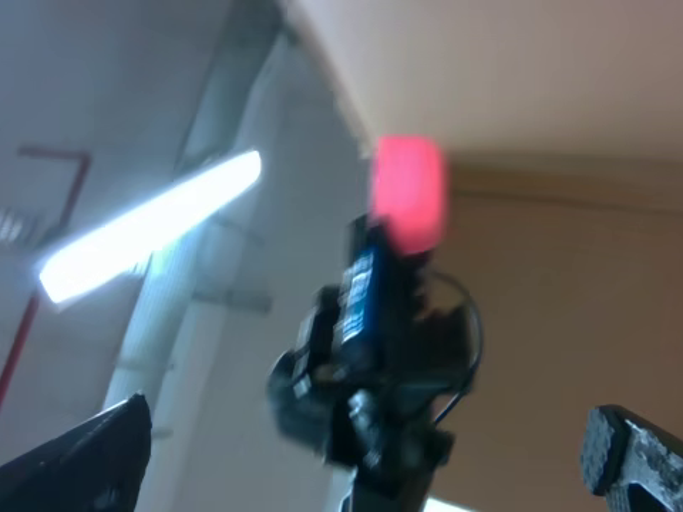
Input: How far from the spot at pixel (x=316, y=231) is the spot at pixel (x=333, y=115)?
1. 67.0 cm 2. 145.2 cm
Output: 1. 67.0 cm
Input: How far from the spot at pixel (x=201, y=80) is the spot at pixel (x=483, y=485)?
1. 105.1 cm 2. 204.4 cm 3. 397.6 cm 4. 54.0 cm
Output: 2. 204.4 cm
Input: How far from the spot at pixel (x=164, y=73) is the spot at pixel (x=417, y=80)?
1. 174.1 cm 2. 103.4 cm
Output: 1. 174.1 cm
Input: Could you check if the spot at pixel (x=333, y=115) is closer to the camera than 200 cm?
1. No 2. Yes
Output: 1. No
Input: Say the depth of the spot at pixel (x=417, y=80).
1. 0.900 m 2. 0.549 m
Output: 1. 0.900 m
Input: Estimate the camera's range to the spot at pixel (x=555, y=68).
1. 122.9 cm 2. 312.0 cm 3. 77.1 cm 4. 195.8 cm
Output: 3. 77.1 cm
